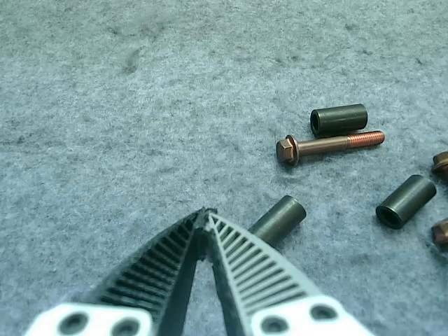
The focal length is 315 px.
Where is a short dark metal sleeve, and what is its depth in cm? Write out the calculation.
Location: (280, 218)
Edge pixels: (268, 211), (288, 232)
Apparent size = √((288 − 268)² + (232 − 211)²) = 29 px
Actual size ≈ 1.6 cm
Depth = focal length × actual size / apparent size = 315 × 1.6 / 29 = 17.4 cm
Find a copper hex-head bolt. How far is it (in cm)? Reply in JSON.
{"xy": [329, 143], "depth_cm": 21.1}
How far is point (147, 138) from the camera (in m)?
0.22
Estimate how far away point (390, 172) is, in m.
0.21
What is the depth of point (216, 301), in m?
0.18
